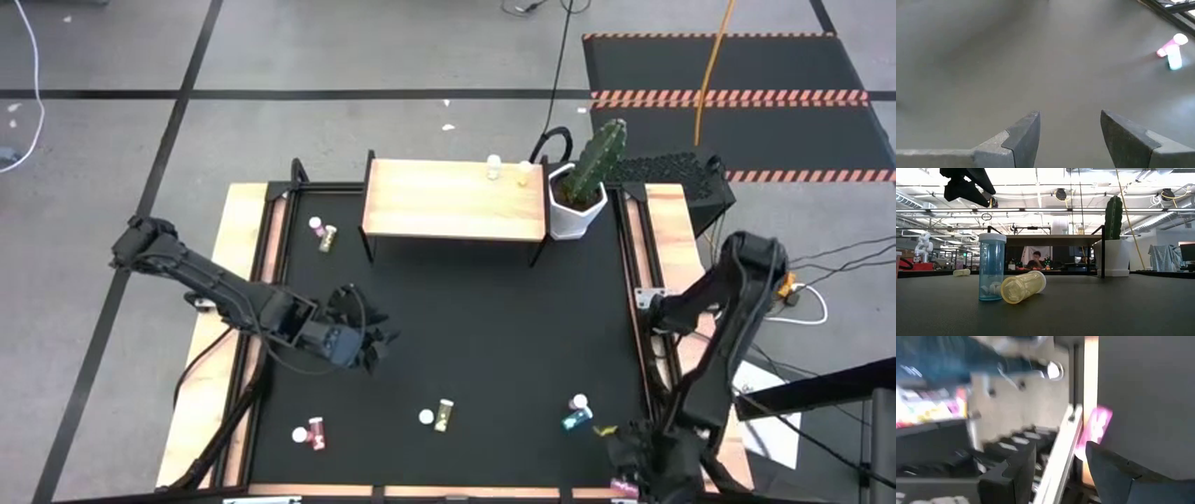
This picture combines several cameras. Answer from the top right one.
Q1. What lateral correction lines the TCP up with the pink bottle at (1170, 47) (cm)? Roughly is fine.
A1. Right 28 centimeters

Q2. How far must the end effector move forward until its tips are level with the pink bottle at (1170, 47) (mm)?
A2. 310 millimeters

